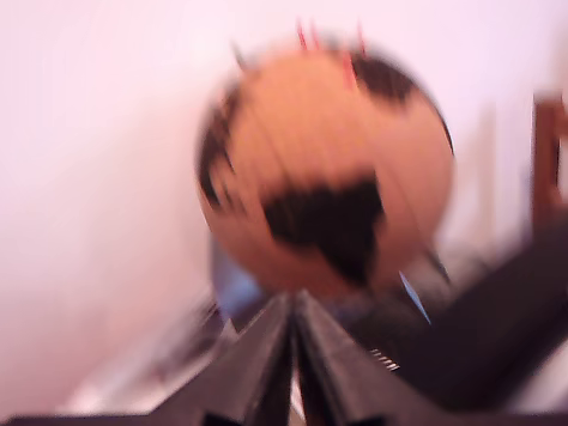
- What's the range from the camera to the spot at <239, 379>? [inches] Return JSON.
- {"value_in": 4}
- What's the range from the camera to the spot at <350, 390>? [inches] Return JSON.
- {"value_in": 3}
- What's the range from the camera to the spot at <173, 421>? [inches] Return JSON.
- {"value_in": 2}
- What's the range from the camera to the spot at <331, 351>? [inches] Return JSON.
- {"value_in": 4}
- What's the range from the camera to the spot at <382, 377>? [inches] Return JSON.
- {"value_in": 4}
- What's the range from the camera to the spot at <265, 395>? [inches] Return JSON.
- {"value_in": 4}
